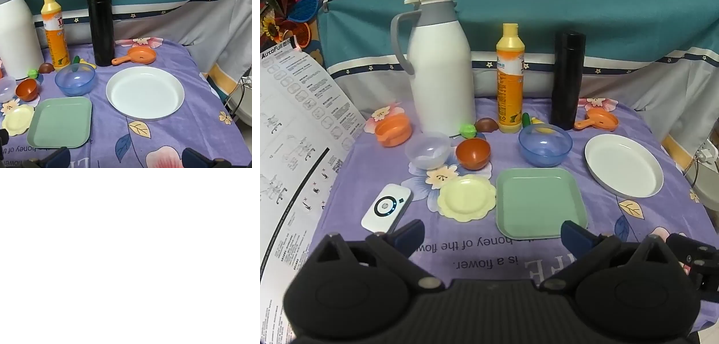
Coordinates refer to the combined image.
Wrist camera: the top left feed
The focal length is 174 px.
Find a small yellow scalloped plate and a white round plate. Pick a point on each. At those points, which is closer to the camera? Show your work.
Small yellow scalloped plate: pixel (17, 120), depth ≈ 36.4 cm
White round plate: pixel (144, 92), depth ≈ 42.6 cm
Compare the depths: 36.4 < 42.6
Answer: small yellow scalloped plate
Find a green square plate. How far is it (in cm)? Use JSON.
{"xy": [62, 122], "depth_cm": 36.5}
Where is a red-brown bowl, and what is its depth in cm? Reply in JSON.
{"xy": [27, 89], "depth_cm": 41.7}
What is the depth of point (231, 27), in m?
0.466
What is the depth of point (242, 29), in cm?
45.6
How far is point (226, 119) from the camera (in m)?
0.365
